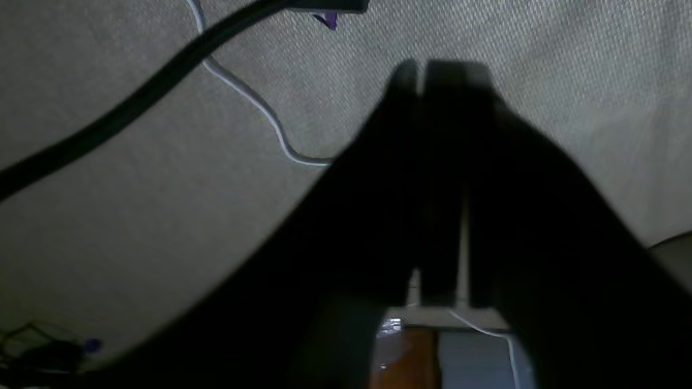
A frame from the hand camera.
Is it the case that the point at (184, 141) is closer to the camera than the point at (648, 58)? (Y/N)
N.

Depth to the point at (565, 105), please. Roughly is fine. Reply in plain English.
The camera is 0.64 metres from the point at (565, 105).

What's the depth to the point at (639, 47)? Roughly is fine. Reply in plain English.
Roughly 0.56 metres from the viewpoint.

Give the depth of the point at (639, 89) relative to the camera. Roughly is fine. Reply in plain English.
0.61 metres, roughly.

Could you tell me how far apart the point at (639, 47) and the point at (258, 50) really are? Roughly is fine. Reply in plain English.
Close to 0.42 metres.

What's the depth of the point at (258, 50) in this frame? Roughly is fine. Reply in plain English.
About 0.65 metres.

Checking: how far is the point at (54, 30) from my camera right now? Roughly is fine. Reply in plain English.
About 0.69 metres from the camera.

